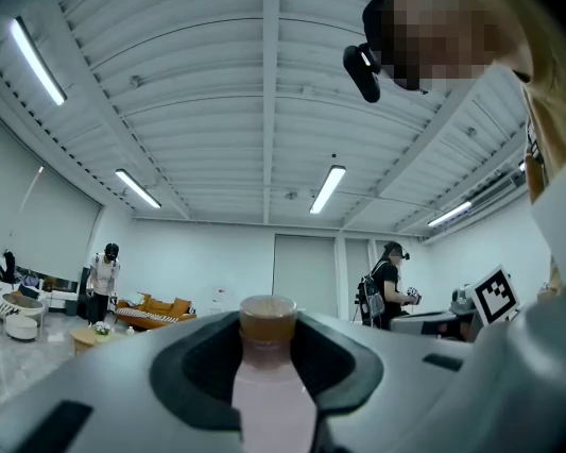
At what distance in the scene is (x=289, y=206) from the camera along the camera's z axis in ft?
10.644

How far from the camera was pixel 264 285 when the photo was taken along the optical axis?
3220 millimetres

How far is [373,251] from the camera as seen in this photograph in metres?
3.933

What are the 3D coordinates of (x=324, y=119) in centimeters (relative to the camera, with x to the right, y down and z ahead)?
(46.1, -113.8, 154.3)

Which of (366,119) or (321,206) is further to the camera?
(321,206)

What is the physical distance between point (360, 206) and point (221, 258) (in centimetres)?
307.6

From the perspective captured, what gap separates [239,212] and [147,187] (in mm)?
1980

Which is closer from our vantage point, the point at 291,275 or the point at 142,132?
the point at 142,132

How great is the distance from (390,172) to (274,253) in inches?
106.14

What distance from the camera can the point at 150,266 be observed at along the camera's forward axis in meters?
2.926

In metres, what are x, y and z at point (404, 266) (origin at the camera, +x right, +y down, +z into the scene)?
(3.288, 1.026, 3.781)

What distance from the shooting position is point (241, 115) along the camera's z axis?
1.471m

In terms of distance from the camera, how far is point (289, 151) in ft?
6.440

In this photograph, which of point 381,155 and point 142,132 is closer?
point 142,132

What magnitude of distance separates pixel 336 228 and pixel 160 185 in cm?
370.0

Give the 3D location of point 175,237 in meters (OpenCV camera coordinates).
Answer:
(-2.537, 0.248, 3.299)

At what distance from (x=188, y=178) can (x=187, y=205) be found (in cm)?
101.1

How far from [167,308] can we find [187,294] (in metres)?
0.526

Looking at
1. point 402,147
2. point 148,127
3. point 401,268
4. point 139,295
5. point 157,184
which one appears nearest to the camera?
point 148,127

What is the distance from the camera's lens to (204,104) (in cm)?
129.6

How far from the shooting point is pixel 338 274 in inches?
140.78

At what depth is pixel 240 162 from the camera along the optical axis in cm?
210.6

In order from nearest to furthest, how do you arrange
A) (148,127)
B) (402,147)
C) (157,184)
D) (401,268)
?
(148,127) → (402,147) → (157,184) → (401,268)
